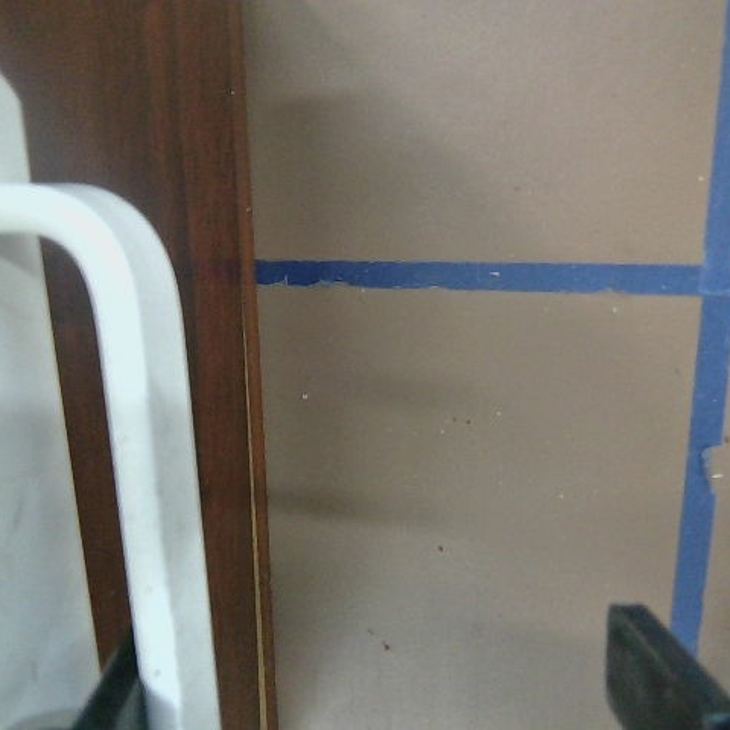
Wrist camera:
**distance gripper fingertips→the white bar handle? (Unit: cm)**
10.4 centimeters

